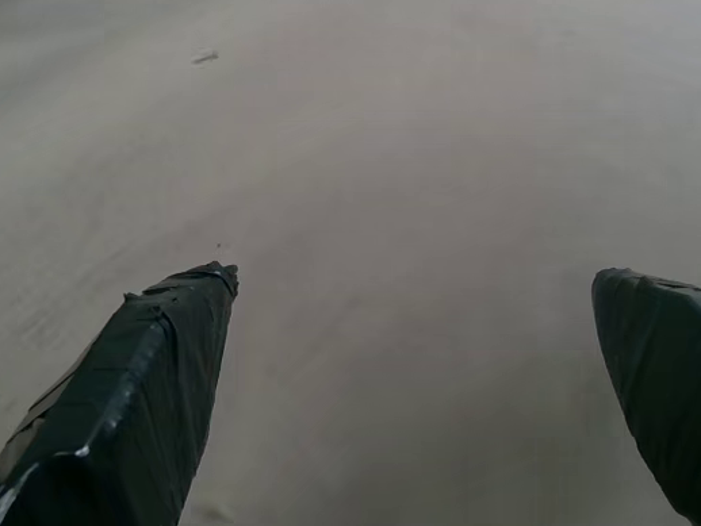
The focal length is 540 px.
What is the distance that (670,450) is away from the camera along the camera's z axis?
74 mm

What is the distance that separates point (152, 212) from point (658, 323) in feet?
0.430

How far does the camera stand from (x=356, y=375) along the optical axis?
0.112m

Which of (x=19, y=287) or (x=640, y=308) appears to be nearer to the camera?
(x=640, y=308)

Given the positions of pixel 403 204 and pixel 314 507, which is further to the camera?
pixel 403 204

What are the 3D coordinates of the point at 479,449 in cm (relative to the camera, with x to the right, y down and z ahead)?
(2.2, 3.2, 9.2)

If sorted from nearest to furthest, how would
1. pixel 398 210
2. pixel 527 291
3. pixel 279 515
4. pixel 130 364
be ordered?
pixel 130 364
pixel 279 515
pixel 527 291
pixel 398 210

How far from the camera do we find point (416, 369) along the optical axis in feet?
0.362

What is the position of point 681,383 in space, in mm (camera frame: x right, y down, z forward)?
(45, 17, 72)

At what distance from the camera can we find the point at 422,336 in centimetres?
11.6

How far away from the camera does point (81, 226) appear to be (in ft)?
0.514

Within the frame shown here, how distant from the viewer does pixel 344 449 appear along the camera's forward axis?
0.330 ft

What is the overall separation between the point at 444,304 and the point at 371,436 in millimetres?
34

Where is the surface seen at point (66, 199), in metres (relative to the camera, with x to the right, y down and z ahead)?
(-0.088, -0.020, 0.166)

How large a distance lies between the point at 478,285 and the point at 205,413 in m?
0.066

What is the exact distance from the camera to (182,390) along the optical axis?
74 millimetres

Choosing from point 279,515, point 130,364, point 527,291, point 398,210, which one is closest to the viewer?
point 130,364

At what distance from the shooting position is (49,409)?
6.0cm

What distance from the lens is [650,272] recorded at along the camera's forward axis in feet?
0.360

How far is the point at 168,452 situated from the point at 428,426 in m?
0.049

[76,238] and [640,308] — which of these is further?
[76,238]
